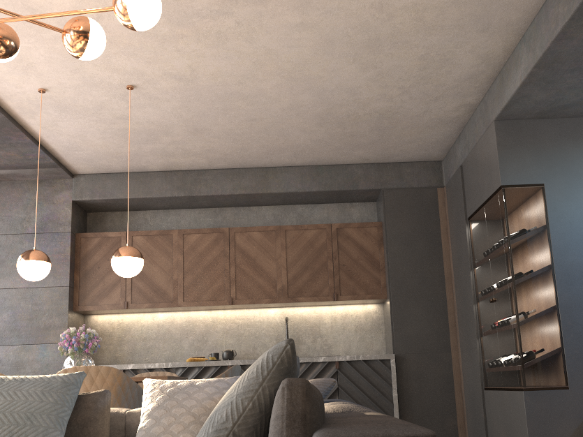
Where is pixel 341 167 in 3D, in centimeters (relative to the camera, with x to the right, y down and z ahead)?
(56, -56, 687)

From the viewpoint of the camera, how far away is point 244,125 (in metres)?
5.79

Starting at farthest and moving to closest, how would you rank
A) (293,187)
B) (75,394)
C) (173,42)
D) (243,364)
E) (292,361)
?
(293,187), (243,364), (173,42), (75,394), (292,361)

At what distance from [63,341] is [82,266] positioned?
241cm

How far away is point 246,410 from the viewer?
1.45 m

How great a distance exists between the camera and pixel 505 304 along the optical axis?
4.95 metres

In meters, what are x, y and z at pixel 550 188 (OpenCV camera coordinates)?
(2.09, -0.24, 4.98)

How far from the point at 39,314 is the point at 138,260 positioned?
2.54 meters

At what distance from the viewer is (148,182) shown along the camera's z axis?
6845 millimetres

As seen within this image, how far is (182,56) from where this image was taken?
4603mm

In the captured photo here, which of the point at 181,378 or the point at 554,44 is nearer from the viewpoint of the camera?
the point at 554,44

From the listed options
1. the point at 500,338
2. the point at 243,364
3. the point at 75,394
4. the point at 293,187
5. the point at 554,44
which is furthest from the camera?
the point at 293,187

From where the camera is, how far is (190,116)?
18.3 feet

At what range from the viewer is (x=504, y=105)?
193 inches

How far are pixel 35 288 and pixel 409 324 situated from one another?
13.0ft

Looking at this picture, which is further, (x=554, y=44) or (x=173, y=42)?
(x=173, y=42)

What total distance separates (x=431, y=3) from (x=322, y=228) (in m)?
3.17

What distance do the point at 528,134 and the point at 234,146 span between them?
2778 mm

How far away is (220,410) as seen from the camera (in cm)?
148

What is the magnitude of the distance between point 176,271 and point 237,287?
0.68 metres

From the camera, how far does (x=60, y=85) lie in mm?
4951

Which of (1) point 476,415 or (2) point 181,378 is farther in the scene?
(1) point 476,415

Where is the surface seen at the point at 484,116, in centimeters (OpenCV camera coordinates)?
(167, -88, 538)
